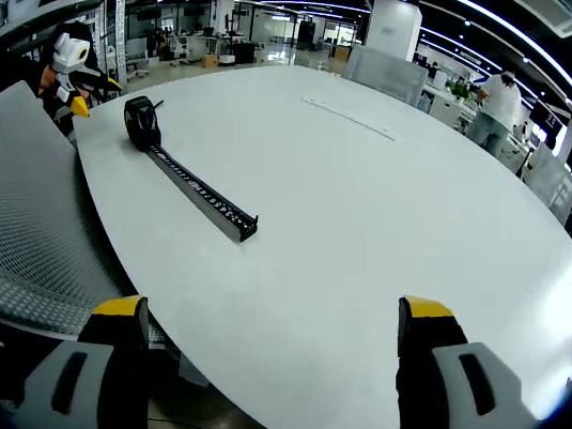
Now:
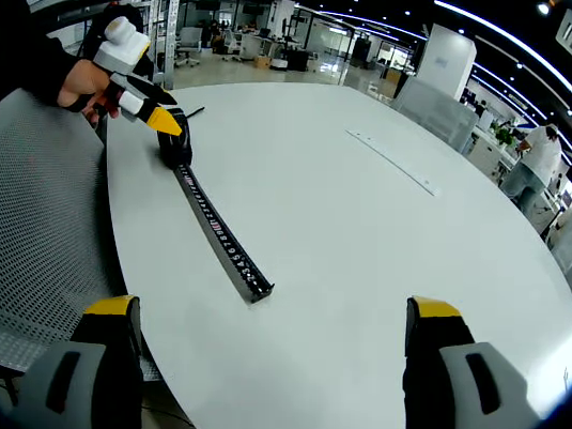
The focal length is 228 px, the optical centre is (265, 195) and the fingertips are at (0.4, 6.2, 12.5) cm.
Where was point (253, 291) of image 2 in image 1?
[240, 229]
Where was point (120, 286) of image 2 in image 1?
[116, 265]
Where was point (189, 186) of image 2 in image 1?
[163, 161]
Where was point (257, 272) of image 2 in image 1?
[239, 212]
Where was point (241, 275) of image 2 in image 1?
[225, 218]
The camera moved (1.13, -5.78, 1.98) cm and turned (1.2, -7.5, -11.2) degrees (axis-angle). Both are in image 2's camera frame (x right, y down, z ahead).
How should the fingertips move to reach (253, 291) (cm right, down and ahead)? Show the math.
In image 1: (240, 229)
Lens distortion: too large to triangulate
Depth ≈ 21.3 cm
Right of the camera ≈ -1.2 cm
Down from the camera ≈ 9.6 cm
From the fingertips = (right, down, depth) − fingertips = (-1.2, 9.6, 21.3) − (0.4, 6.2, 12.5) = (-1.6, 3.4, 8.8) cm
Would the fingertips close on that exact spot? no
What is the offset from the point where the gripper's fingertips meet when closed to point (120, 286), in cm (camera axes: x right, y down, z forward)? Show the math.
In image 1: (116, 265)
Lens distortion: too large to triangulate
Depth ≈ 21.3 cm
Right of the camera ≈ -17.2 cm
Down from the camera ≈ 10.7 cm
From the fingertips = (right, down, depth) − fingertips = (-17.2, 10.7, 21.3) − (0.4, 6.2, 12.5) = (-17.6, 4.5, 8.8) cm
Would the fingertips close on that exact spot? no
